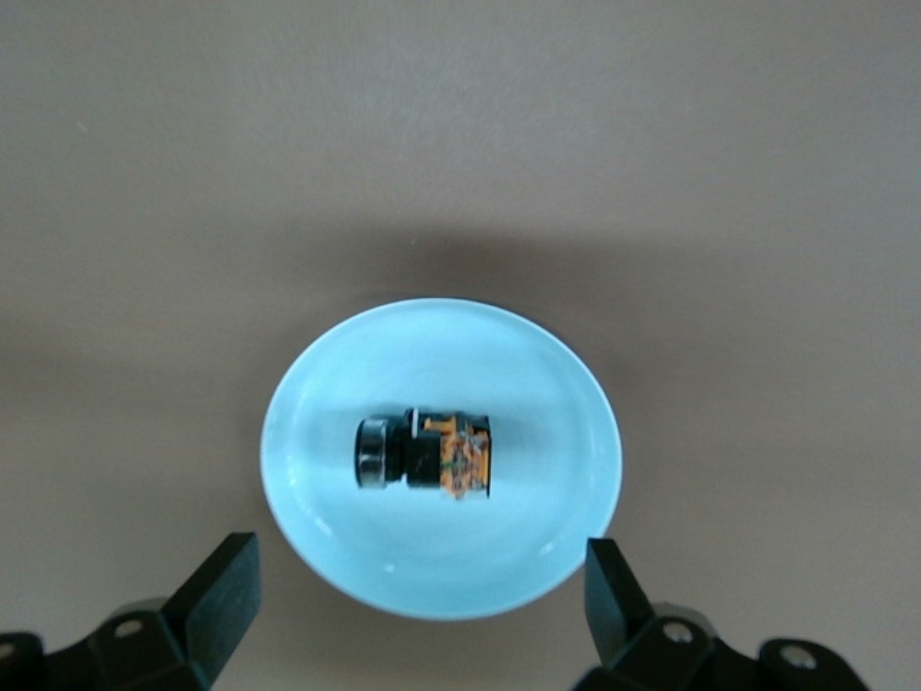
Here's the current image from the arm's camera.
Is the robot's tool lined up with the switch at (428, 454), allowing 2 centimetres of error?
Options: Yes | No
Yes
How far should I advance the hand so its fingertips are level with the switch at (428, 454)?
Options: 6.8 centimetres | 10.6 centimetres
10.6 centimetres
